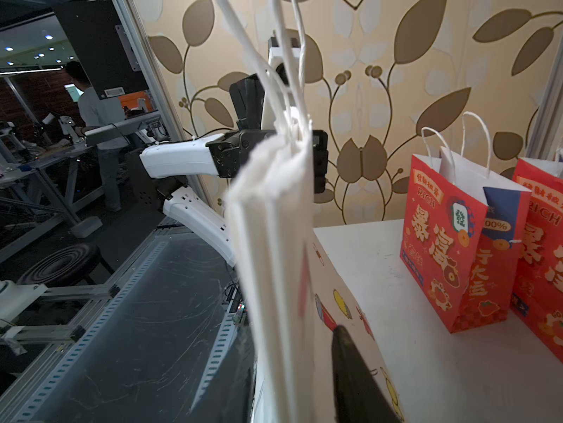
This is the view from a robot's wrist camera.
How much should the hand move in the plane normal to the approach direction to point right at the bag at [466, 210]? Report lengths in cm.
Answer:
right: 26 cm, down: 8 cm
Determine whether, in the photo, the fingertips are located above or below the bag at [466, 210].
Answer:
below
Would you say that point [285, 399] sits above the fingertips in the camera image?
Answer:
no
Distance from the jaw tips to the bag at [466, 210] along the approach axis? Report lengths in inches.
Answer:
10 in
